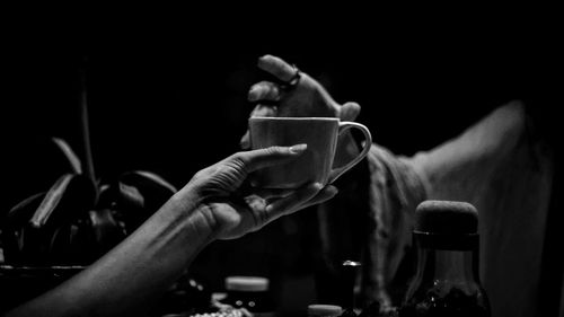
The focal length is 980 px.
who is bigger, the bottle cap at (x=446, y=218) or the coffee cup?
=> The coffee cup
